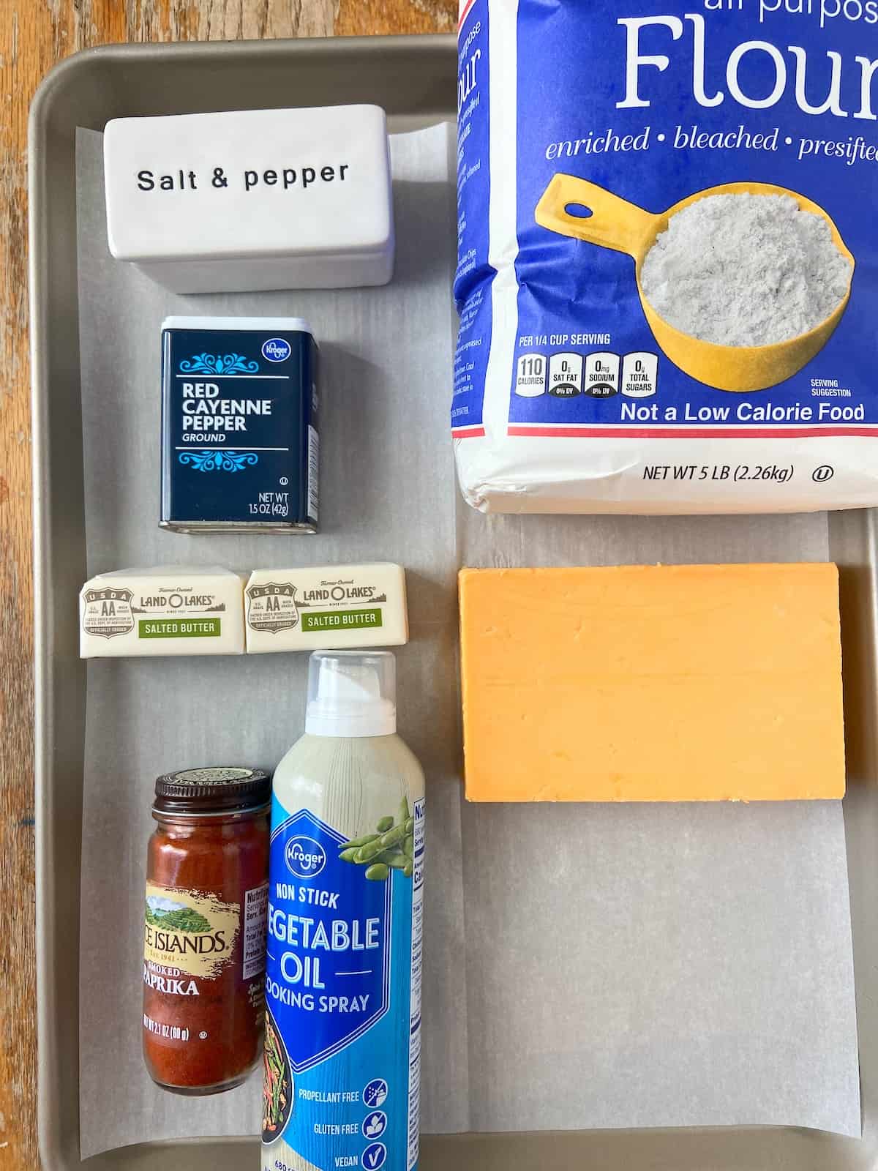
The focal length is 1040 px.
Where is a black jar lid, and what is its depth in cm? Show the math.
Location: (212, 790)
Opposite edges: (156, 794), (271, 786)
Size in the image = sqrt((271 - 156)^2 + (794 - 786)^2) = 115 px
True size ≈ 4.1 cm
Distance from the camera = focal length * true size / size in the image = 1040 * 4.1 / 115 = 37.1 cm
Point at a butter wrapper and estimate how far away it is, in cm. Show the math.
Location: (162, 612)
Opposite edges: (80, 618), (243, 608)
Size in the image = sqrt((243 - 80)^2 + (618 - 608)^2) = 163 px
True size ≈ 6.0 cm
Distance from the camera = focal length * true size / size in the image = 1040 * 6.0 / 163 = 38.3 cm
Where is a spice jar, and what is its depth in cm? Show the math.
Location: (206, 928)
Opposite edges: (197, 1094), (214, 768)
Size in the image = sqrt((214 - 197)^2 + (1094 - 768)^2) = 326 px
True size ≈ 11.4 cm
Distance from the camera = focal length * true size / size in the image = 1040 * 11.4 / 326 = 36.4 cm
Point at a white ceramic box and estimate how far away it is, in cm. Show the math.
Location: (252, 199)
Opposite edges: (107, 195), (392, 204)
Size in the image = sqrt((392 - 107)^2 + (204 - 195)^2) = 285 px
True size ≈ 10.3 cm
Distance from the camera = focal length * true size / size in the image = 1040 * 10.3 / 285 = 37.6 cm
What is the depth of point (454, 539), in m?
0.401
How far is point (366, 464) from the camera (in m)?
0.403
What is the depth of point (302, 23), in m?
0.411
